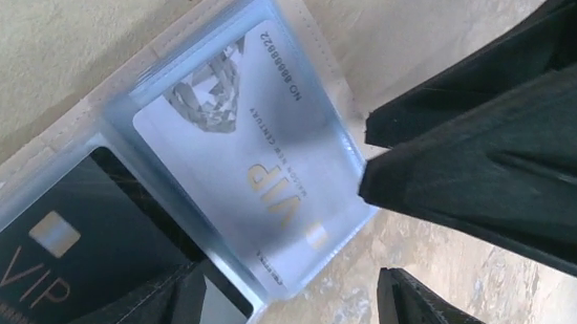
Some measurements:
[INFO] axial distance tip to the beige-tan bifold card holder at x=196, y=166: 2.1 cm.
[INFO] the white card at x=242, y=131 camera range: 14.6 cm.
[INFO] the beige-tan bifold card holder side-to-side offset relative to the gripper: Left by 2.8 cm.
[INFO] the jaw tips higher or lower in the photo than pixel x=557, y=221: Lower.
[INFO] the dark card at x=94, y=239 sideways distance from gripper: Left by 5.7 cm.
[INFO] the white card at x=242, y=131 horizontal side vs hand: Left.
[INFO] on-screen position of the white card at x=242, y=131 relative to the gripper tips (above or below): Above.
